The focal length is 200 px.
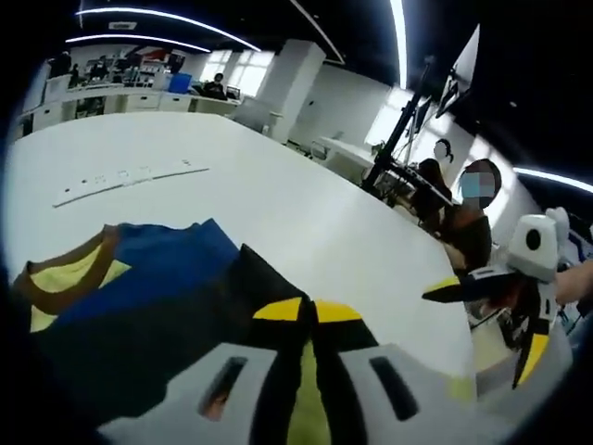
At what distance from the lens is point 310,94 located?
4.12m

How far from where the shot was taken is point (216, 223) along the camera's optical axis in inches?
7.57

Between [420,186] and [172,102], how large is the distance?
2.30m

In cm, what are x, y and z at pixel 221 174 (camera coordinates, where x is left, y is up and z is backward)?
(14.3, 7.6, -30.9)

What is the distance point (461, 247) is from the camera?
0.62m

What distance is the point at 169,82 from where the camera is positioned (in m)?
1.44

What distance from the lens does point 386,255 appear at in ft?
1.02

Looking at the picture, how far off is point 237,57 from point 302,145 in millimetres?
3650

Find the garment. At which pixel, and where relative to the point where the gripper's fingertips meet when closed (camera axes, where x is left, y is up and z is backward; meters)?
(157, 278), offset (0.115, 0.003, 0.006)

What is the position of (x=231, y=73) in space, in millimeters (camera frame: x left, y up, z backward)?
(2189, 4300, -4300)

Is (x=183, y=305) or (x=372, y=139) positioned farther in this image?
(x=372, y=139)

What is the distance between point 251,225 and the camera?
23.3 centimetres

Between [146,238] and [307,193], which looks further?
[307,193]

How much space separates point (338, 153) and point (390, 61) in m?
2.67

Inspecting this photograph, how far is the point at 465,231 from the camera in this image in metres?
0.61

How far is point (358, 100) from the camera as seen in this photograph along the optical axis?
3.80 meters

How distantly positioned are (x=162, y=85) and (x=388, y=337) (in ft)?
9.24

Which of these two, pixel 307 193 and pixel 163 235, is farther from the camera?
pixel 307 193
